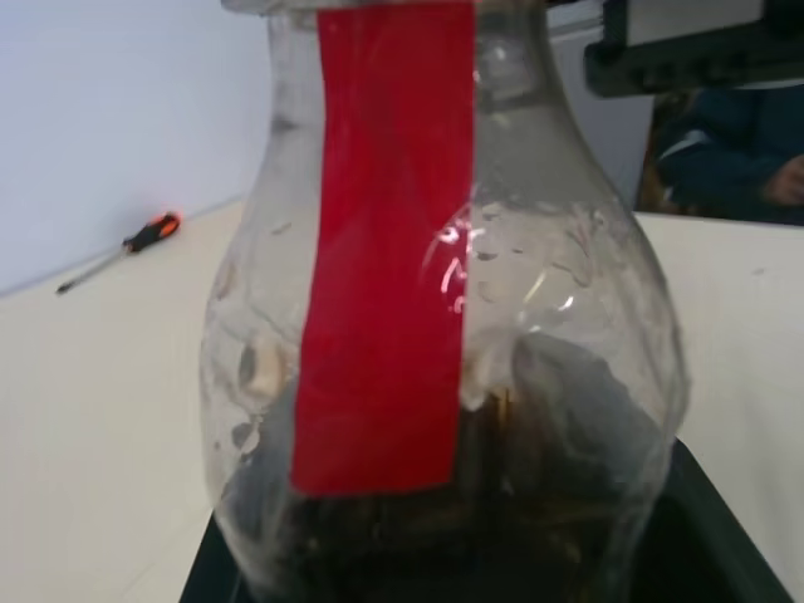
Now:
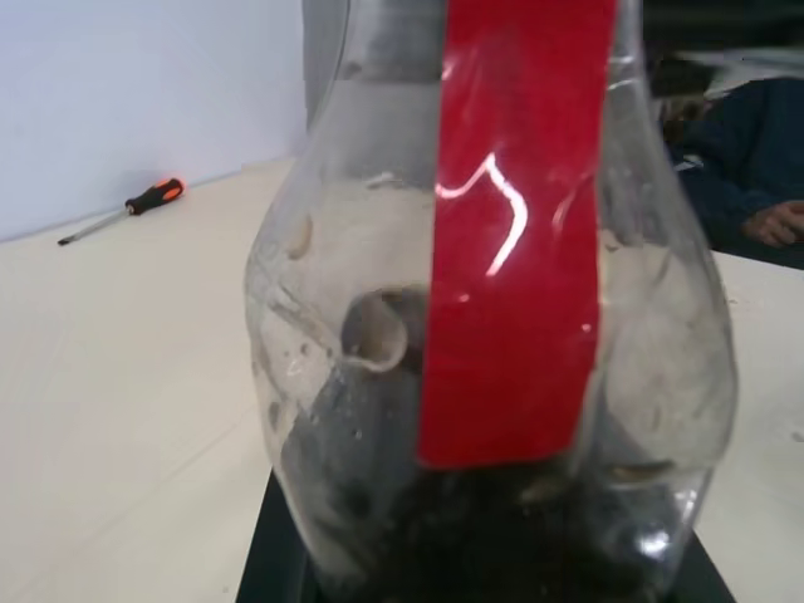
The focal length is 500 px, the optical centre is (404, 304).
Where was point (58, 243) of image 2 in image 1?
[57, 290]
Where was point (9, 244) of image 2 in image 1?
[7, 297]
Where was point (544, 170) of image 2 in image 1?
moved
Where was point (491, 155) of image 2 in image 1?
moved
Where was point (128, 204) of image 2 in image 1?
[126, 243]
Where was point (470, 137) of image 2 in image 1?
moved
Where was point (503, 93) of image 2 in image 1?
moved
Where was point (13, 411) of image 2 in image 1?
[12, 475]
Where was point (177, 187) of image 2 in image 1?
[173, 222]
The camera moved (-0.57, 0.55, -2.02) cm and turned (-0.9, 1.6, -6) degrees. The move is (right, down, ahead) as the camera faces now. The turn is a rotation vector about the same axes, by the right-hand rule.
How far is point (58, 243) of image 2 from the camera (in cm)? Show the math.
In image 1: (57, 290)
Lens distortion: small
Corrected for the turn = (57, 290) rotated by (0.9, -1.6, 6) degrees = (39, 244)
Disparity in x = 39 − 58 = -19 px
Pixels from centre = 39 − 404 = -365 px
Depth = (focal length × move right − pixels from centre × move ahead) ÷ disparity = (500 × (-0.57) − (-365) × (-2.02)) ÷ (-19) = (-285 − 737.3) ÷ (-19) = -1022.3 ÷ (-19) = 53.8 cm
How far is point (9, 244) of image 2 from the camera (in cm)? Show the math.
In image 1: (7, 297)
Lens distortion: too large to triangulate
Estimated depth ≈ 52.5 cm
